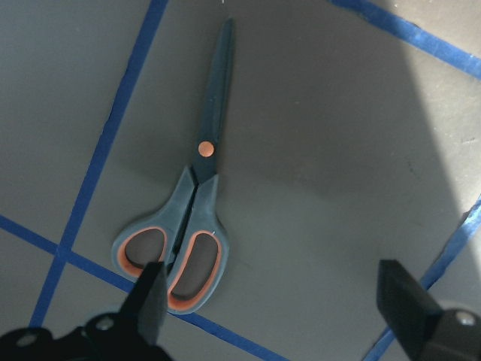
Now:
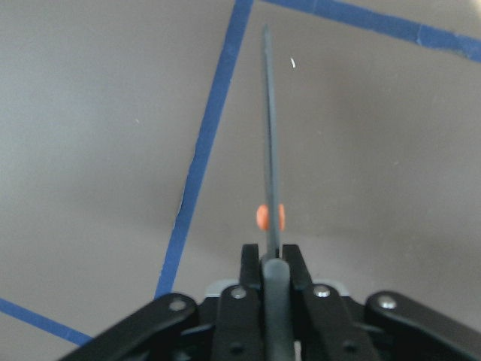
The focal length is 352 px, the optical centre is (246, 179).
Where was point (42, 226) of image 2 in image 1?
out of view
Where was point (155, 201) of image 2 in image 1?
[87, 106]
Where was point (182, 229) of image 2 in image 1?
[109, 135]
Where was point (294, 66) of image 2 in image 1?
[223, 2]
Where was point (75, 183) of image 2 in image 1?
[13, 78]
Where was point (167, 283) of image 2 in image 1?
[91, 181]
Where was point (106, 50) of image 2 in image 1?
out of view
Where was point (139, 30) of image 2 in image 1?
out of view
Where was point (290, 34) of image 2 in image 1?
out of view
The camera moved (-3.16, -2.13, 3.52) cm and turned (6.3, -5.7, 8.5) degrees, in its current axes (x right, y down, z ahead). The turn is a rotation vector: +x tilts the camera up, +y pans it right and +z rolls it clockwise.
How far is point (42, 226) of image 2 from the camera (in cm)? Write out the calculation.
In image 1: out of view, so can't triangulate
Estimated depth ≈ 22.8 cm
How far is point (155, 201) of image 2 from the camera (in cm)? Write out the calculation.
In image 1: (87, 106)
Lens distortion: small
Without the rotation = (87, 106) rotated by (-6.3, 5.7, -8.5) degrees = (123, 168)
Shift in y = 168 − 201 = -33 px
Pixels from centre = 168 − 179 = -11 px
Depth = (focal length × move down − pixels from centre × move ahead) ÷ shift = (352 × (-2.13) − (-11) × 3.52) ÷ (-33) = (-749.76 − (-38.72)) ÷ (-33) = -711.04 ÷ (-33) = 21.5 cm
